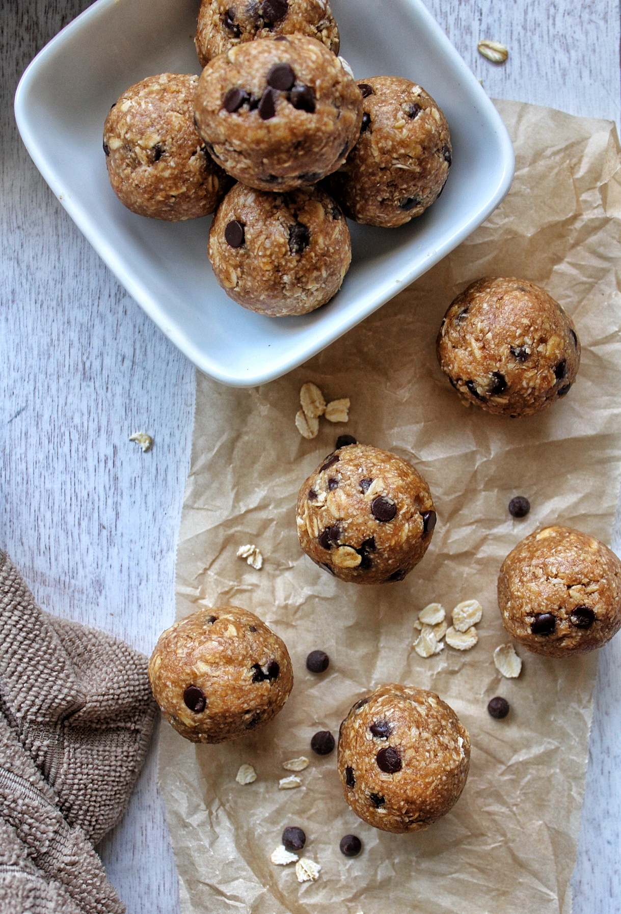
depth reading for the cookie dough ball near <279, 111>: 11.0 in
depth reading for the point at <522, 62>: 14.6 in
Distance (the cookie dough ball near <279, 111>, the point at <214, 94>): 0.7 in
spatial distance the point at <522, 62> to the point at <229, 118>: 5.2 in
depth reading for the point at <214, 94>: 11.3 in
depth reading for the point at <245, 3>: 12.0 in
lens-to-point at <229, 118> distance: 11.1 in
